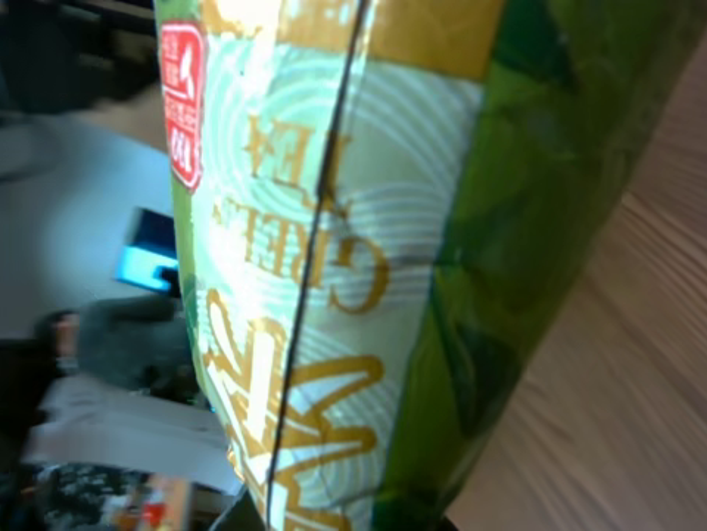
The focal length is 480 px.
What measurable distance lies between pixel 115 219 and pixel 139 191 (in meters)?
0.22

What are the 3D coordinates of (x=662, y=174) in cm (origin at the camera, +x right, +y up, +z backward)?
(23.1, 6.8, -36.5)

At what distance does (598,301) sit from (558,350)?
0.165 ft

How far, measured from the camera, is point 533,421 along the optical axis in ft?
1.28

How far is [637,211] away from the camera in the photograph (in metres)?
0.37

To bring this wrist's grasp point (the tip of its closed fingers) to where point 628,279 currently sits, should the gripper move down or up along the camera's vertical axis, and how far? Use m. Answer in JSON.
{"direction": "up", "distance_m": 0.024}

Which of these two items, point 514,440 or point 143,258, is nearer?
point 514,440

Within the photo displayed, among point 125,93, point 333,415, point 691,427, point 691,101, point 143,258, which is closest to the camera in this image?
point 333,415

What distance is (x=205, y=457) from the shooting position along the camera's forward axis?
453 mm

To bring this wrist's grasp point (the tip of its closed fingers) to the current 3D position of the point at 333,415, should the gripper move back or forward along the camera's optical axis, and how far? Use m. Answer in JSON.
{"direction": "back", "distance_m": 0.032}

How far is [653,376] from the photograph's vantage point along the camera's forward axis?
32.1cm

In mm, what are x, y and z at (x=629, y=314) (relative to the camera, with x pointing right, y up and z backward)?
(199, -36, -351)

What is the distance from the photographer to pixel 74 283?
2.80 meters

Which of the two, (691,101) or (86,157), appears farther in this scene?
(86,157)

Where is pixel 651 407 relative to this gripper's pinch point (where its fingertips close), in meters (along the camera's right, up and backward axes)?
(0.197, -0.057, -0.220)

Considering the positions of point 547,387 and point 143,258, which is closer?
point 547,387

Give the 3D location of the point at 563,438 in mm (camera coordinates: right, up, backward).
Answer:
(157, -130, -363)

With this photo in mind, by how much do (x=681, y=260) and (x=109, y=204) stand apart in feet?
9.79

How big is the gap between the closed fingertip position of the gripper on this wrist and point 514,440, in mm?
356

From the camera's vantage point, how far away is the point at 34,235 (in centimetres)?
271.5

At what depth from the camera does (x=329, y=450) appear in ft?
0.21

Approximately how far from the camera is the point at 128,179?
2780 millimetres

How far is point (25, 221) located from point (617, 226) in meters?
3.15

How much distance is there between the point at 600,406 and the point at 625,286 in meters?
0.09

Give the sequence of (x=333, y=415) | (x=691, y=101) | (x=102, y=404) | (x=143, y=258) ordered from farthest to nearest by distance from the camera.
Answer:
(x=143, y=258) → (x=102, y=404) → (x=691, y=101) → (x=333, y=415)

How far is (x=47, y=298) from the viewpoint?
109.55 inches
